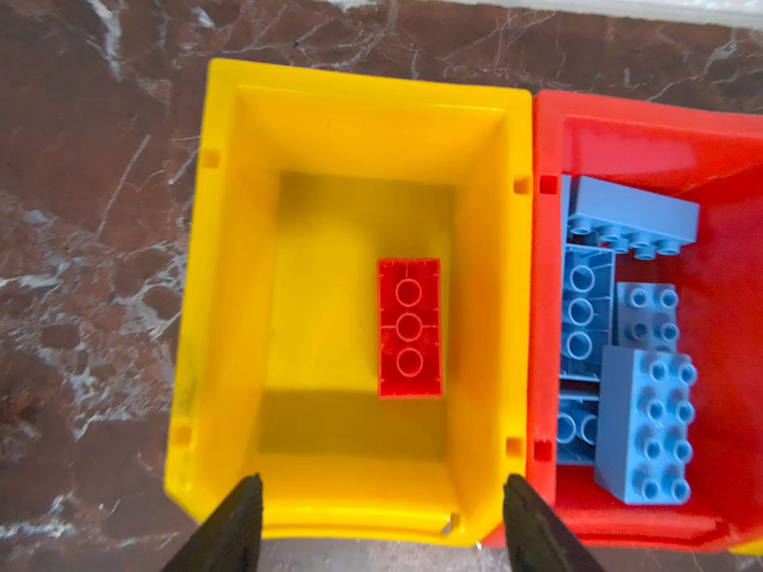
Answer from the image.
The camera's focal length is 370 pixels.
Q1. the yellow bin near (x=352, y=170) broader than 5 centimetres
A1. yep

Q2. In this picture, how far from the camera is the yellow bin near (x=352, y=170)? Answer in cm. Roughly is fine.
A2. 20 centimetres or so.

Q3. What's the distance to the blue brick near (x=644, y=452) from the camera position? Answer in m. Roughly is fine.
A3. Roughly 0.16 metres.

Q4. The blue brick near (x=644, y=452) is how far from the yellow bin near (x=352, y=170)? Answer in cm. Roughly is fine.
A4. The distance is about 18 centimetres.

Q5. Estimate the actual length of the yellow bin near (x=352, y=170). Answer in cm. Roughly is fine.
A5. Approximately 18 centimetres.

